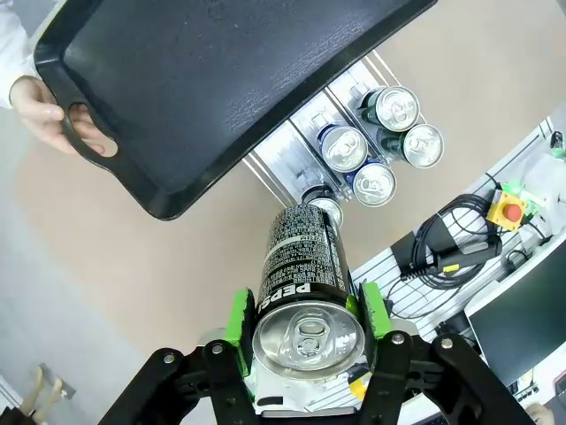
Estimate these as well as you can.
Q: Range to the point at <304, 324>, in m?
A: 0.126
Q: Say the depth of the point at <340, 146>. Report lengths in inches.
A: 13.5
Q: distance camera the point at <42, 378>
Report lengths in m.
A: 2.043
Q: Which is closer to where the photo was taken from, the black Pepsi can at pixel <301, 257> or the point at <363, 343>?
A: point at <363, 343>
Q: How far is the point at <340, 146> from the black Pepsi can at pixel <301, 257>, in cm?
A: 21.9
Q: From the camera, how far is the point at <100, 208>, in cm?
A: 53.9
